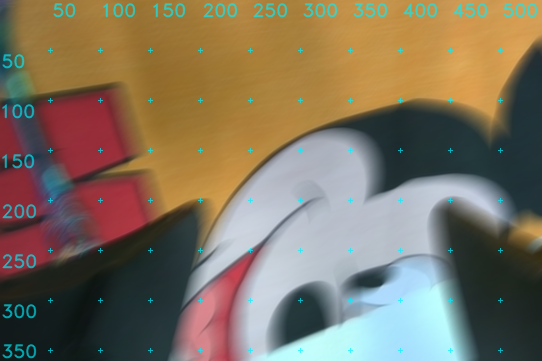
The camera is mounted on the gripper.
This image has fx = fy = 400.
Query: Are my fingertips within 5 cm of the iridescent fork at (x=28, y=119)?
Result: No.
